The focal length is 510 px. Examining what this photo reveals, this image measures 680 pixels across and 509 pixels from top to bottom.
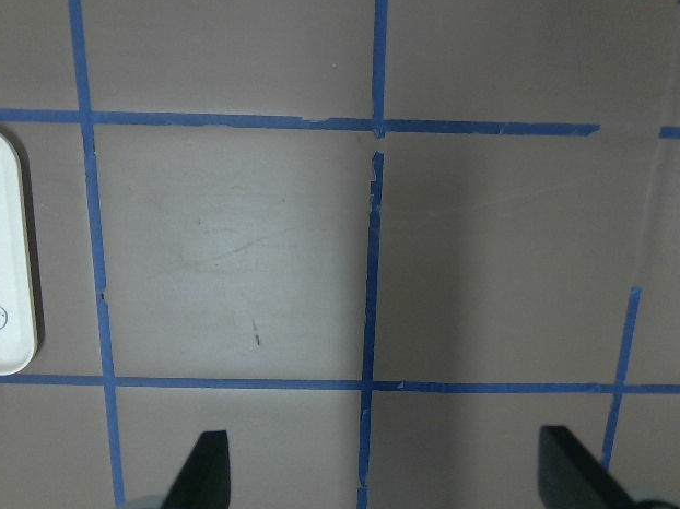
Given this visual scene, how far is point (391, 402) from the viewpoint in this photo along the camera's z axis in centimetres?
48.4

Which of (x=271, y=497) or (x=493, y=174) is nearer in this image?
(x=493, y=174)

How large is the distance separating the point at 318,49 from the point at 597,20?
222mm

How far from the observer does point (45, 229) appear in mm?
438

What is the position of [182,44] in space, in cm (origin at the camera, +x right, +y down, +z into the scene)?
(-12.5, -16.6, 40.2)

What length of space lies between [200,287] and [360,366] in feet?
0.54

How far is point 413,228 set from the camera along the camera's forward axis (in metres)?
0.44

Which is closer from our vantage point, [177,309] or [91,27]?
[91,27]

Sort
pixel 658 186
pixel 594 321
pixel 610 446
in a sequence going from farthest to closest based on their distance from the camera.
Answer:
pixel 610 446 > pixel 594 321 > pixel 658 186

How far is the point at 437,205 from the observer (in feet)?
1.44

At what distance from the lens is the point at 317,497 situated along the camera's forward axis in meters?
0.51

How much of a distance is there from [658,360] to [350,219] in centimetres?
32.4

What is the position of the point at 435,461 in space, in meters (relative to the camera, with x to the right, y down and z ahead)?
(0.095, 0.206, 0.501)

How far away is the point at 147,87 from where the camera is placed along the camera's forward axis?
0.41 metres

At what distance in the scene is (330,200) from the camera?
1.427ft

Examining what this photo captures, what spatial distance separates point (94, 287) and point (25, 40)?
8.16 inches

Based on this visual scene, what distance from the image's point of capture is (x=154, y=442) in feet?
1.62

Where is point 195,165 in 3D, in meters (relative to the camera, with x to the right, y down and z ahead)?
(-0.121, -0.075, 0.426)

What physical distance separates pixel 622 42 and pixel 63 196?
47.7cm

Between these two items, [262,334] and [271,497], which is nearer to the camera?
[262,334]

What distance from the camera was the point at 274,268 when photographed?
1.475 ft

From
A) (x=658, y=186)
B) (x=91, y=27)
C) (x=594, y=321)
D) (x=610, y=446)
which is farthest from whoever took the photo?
(x=610, y=446)

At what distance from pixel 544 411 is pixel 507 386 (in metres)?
0.05
